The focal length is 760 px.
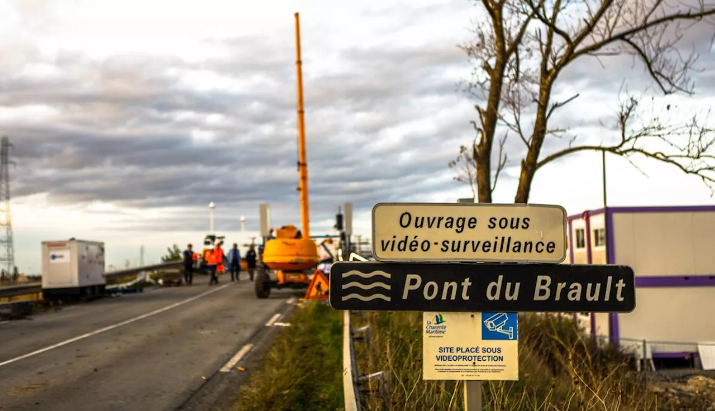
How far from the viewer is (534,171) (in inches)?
577

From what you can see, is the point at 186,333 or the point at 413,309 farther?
the point at 186,333

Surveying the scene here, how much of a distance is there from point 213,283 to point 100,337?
18964 mm

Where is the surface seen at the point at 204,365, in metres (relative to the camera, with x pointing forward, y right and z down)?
(11.77, -2.38, 2.49)

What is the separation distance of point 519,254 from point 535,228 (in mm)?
162

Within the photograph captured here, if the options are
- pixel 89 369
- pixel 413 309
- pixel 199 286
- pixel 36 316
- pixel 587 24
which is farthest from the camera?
pixel 199 286

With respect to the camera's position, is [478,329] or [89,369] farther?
[89,369]

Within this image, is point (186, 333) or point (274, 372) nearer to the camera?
point (274, 372)

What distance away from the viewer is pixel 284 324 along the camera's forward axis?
17.3 metres

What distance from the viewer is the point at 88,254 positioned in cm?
2634

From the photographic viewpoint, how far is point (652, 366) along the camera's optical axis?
16.7 metres

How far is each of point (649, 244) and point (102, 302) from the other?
17.3m

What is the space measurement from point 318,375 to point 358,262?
20.9 feet

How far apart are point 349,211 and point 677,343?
450 inches

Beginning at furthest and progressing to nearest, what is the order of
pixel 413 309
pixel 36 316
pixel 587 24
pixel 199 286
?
pixel 199 286 → pixel 36 316 → pixel 587 24 → pixel 413 309

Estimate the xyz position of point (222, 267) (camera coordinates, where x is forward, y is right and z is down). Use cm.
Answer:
(4009, -719, 327)

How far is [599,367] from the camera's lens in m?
11.7

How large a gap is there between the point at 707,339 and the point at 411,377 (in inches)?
521

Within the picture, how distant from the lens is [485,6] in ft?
50.1

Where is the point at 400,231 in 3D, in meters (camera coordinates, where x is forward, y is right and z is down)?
(3.98, 0.23, 0.14)

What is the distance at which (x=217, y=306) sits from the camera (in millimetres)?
22344

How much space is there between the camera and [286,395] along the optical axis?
8.60 m

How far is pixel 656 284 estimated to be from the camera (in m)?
17.5
